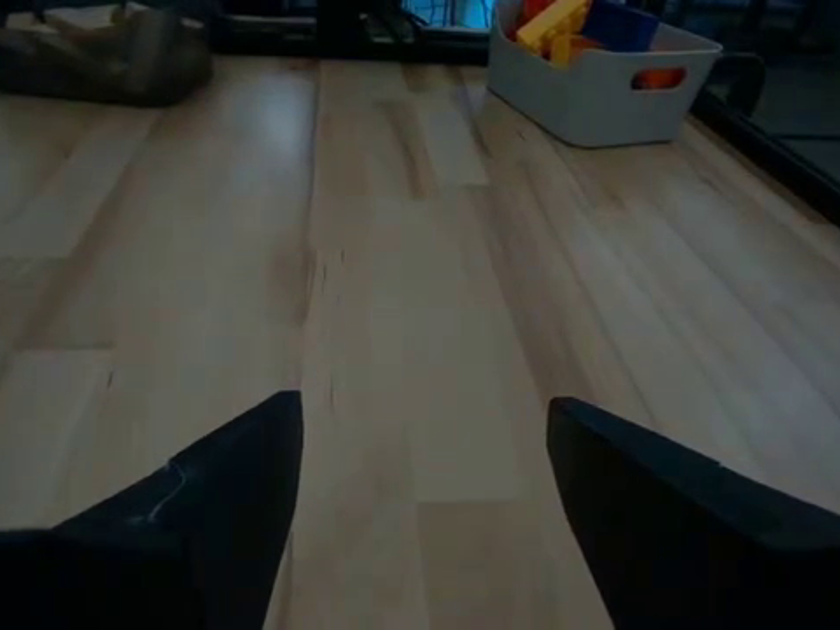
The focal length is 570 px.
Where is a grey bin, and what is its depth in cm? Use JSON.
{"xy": [580, 98], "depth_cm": 47.5}
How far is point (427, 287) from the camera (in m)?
0.327
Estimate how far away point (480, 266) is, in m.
0.346
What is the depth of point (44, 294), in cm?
30.3
